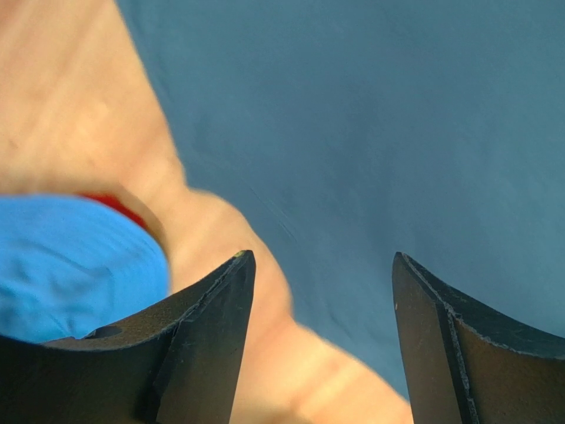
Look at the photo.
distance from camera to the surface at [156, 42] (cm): 33
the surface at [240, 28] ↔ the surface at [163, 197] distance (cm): 16
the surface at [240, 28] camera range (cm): 31
